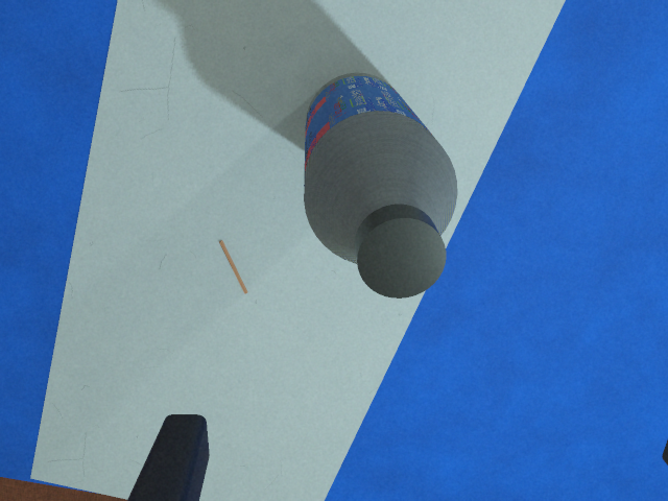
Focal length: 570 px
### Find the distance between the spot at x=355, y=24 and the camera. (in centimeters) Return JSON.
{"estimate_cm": 34.7}

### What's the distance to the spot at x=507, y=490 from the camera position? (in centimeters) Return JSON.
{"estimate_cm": 52.1}

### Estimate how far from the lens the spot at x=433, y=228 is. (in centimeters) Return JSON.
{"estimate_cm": 18.7}

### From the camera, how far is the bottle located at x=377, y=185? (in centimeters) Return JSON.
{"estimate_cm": 21.0}

